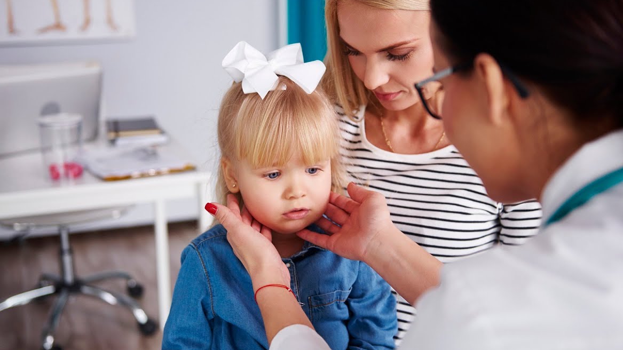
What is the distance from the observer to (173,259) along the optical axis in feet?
12.6

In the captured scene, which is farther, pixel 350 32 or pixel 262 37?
pixel 262 37

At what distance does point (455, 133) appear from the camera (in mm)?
823

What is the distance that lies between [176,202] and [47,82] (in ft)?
5.98

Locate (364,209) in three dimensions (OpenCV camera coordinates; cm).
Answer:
(11, 7, 122)

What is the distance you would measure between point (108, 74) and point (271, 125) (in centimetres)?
296

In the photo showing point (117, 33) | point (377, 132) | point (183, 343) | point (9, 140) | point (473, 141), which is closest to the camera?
point (473, 141)

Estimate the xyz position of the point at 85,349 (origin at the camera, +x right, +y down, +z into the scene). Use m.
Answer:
(-1.07, 0.83, 2.84)

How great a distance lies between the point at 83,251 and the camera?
12.7ft

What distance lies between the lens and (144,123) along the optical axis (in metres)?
3.07

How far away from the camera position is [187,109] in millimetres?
4137

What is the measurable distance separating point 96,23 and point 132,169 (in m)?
1.75

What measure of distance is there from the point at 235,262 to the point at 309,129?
1.07 feet

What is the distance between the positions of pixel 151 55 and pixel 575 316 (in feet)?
12.2

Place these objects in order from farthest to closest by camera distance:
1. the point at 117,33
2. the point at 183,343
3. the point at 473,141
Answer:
the point at 117,33, the point at 183,343, the point at 473,141

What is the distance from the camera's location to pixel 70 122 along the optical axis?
8.26ft

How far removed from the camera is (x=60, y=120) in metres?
2.49

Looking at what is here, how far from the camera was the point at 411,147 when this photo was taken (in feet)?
4.88

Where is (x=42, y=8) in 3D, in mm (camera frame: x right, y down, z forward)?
(-1659, -1029, 3688)

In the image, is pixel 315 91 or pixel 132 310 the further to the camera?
pixel 132 310

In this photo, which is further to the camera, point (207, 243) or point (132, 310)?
point (132, 310)

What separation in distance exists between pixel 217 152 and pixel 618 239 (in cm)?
100

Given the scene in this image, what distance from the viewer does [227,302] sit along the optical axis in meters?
1.24
